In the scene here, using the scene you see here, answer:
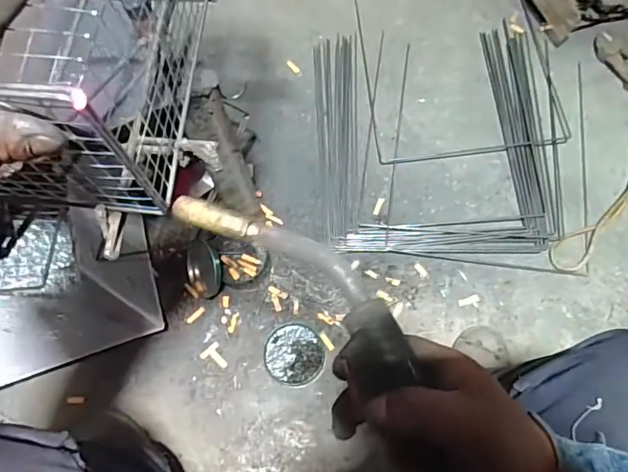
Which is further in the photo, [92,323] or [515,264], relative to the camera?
[515,264]

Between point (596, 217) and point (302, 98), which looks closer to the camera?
point (596, 217)

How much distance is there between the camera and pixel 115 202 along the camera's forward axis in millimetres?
311

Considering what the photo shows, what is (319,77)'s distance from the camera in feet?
3.076

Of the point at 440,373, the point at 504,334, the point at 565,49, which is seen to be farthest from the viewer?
the point at 565,49

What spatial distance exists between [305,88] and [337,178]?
0.198m

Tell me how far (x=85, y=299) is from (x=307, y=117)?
0.498m

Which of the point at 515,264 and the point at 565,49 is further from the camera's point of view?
the point at 565,49

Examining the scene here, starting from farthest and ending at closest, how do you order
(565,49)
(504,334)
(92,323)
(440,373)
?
(565,49) → (504,334) → (92,323) → (440,373)

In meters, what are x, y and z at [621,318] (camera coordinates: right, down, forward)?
(0.508, 0.136, 0.750)

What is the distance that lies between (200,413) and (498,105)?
752mm

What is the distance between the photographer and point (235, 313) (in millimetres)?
791

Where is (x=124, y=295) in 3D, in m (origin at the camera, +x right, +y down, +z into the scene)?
(-0.259, 0.083, 0.671)

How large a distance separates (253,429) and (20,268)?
15.43 inches

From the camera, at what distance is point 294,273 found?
31.71 inches

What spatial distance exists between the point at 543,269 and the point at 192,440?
0.631m

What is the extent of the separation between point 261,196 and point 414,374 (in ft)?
2.037

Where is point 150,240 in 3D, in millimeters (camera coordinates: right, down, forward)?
(-279, 9, 837)

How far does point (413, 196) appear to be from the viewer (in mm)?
844

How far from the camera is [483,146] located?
86.1 centimetres

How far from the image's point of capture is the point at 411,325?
773 millimetres

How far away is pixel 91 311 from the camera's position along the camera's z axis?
2.154 ft

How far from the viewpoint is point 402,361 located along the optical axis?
0.261 m
